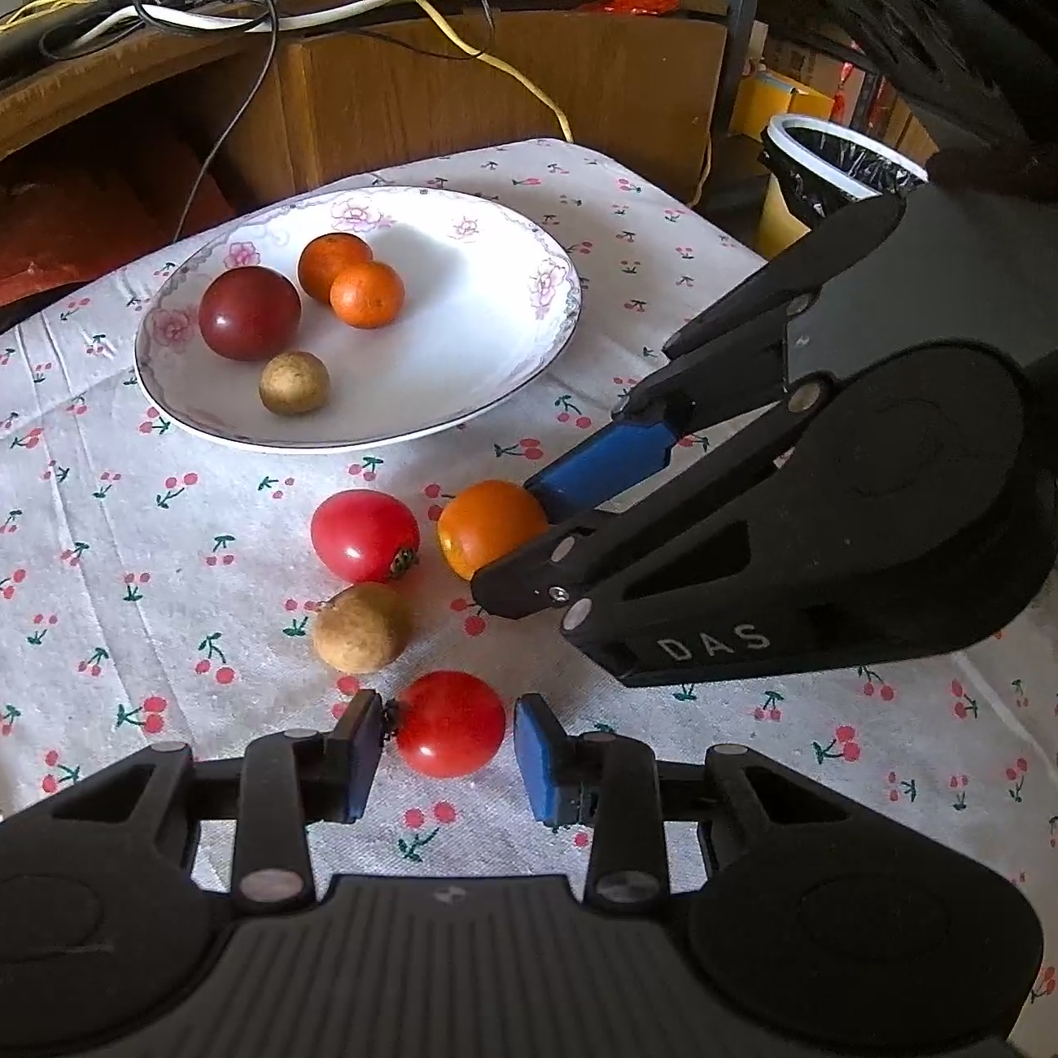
Destination is the flowered white plate at pixel (444,325). Moving the small red tomato at pixel (451,723) there: closer to the camera or farther from the camera?
farther

From where the camera sits, is the brown round fruit at pixel (358,627) farther or closer than the flowered white plate at pixel (444,325)?
closer

Answer down or up: on screen, which way is the brown round fruit at pixel (358,627) from the cardboard box at pixel (781,98)?
down

to bring the black liner at pixel (846,163) to the brown round fruit at pixel (358,627), closer to camera or farther from camera?
closer

versus the flowered white plate at pixel (444,325), is the cardboard box at pixel (781,98) farther or closer in camera depth?
farther

In the photo, does the cardboard box at pixel (781,98) lie right or left of the brown round fruit at pixel (358,627)?
right

